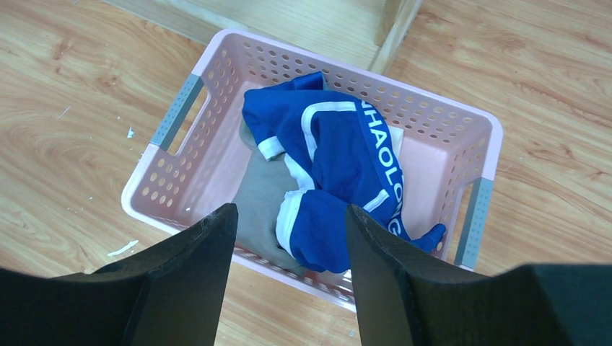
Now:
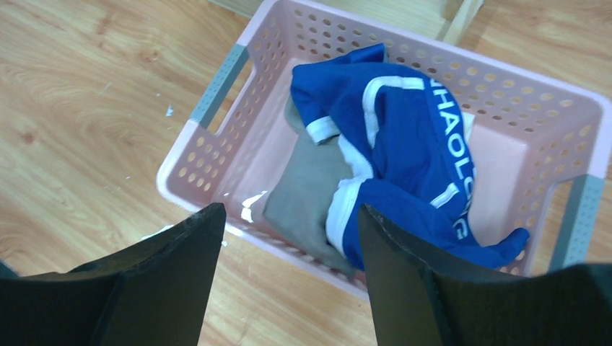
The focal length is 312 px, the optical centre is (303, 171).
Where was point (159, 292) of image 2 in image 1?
on the gripper
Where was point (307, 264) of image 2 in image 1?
[262, 266]
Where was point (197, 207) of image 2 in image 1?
[161, 222]
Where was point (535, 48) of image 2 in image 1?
[452, 71]
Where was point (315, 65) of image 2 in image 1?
[263, 91]
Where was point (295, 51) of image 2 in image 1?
[247, 75]
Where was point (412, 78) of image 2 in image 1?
[345, 102]
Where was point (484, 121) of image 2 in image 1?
[411, 134]
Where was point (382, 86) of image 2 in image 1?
[316, 111]
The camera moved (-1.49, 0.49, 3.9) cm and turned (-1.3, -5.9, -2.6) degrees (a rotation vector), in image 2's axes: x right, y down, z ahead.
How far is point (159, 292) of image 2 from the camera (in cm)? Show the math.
Match in image 1: it moves with the camera, so can't triangulate
Depth by eye: about 8.2 cm
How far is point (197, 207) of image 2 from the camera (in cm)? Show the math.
Match in image 1: (161, 222)
Lens distortion: small
Without the rotation = (161, 222) rotated by (1.3, 5.9, 2.6) degrees = (197, 207)
Parallax in x = 197 - 197 = 0 px, too small to triangulate
Depth by eye: about 23.2 cm
